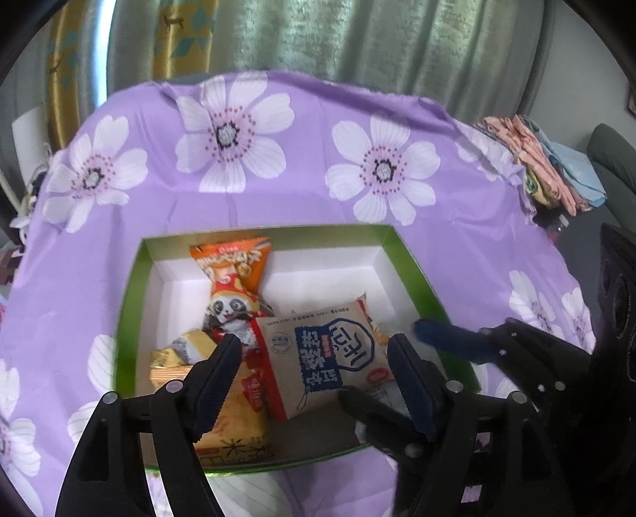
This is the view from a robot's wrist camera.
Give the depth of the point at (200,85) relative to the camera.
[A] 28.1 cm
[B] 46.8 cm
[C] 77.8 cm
A
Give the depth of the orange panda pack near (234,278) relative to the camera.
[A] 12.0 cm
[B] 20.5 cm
B
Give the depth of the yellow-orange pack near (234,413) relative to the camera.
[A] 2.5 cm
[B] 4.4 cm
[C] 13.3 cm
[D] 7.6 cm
C
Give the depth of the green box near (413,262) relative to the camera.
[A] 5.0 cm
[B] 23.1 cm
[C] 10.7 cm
B
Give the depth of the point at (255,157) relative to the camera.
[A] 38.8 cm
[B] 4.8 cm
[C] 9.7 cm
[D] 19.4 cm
A
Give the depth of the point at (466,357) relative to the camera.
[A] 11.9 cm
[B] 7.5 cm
A
